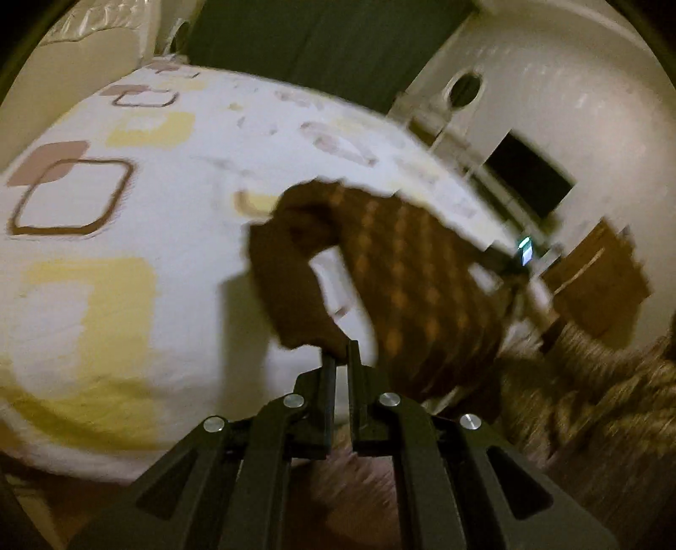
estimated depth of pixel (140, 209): 27.1 cm
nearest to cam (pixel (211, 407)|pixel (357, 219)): Pixel (211, 407)
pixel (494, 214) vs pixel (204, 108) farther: Pixel (494, 214)
